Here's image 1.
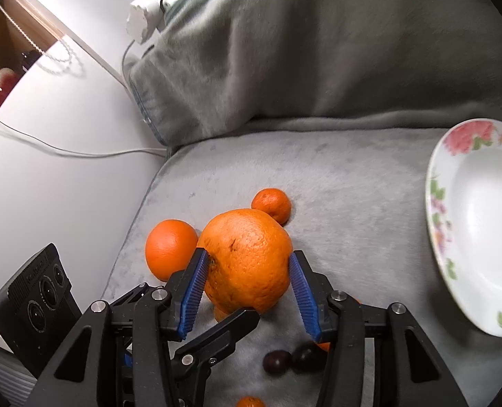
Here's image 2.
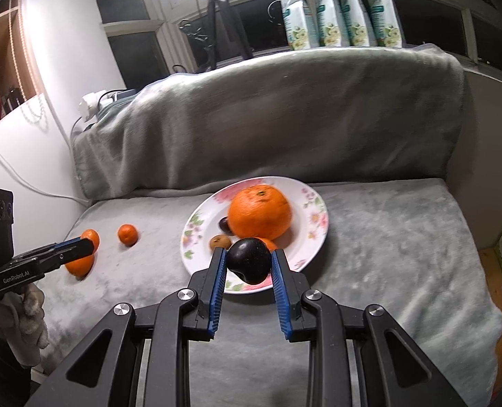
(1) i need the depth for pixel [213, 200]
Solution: 30.4 centimetres
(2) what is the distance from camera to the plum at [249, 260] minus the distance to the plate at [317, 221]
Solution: -11.5 centimetres
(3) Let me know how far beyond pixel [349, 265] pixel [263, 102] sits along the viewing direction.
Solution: 5.7 centimetres
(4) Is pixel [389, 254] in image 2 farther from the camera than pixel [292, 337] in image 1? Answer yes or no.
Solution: yes
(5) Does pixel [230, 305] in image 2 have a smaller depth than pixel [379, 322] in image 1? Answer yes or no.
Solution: no
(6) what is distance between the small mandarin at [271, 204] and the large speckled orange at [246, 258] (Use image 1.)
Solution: 7.2 centimetres
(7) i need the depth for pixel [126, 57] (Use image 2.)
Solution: 62.6 centimetres
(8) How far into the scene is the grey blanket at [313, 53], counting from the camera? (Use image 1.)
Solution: 16.4 centimetres
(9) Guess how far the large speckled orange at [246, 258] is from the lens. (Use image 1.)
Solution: 12.5 centimetres
